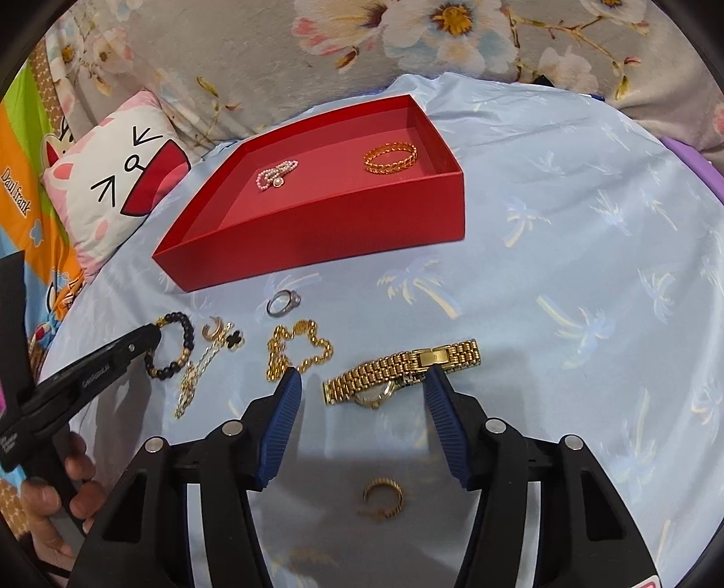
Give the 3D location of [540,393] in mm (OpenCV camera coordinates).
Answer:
(80, 40, 104)

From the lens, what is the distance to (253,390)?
143 mm

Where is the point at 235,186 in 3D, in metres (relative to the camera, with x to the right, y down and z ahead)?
(-0.164, -0.152, 0.310)

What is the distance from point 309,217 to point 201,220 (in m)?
0.17

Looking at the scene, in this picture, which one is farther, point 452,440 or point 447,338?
point 447,338

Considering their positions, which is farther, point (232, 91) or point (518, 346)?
point (232, 91)

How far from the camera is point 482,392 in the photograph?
11.3cm

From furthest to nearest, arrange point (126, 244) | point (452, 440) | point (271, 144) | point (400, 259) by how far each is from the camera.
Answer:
1. point (126, 244)
2. point (271, 144)
3. point (400, 259)
4. point (452, 440)

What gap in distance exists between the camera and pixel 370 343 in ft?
0.47

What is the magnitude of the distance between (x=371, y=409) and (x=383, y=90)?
511mm

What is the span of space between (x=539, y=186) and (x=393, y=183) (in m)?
0.14

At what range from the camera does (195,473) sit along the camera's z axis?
60 mm

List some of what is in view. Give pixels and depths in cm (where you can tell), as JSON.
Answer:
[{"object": "gold watch", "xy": [398, 369], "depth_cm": 12.4}, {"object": "gold hoop earring", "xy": [383, 498]}]

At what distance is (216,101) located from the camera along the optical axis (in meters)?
0.41

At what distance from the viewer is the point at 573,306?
0.12 metres

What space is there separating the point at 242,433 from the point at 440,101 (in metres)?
0.43

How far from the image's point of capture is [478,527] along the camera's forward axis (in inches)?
1.68

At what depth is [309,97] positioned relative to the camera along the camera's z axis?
1.398 ft
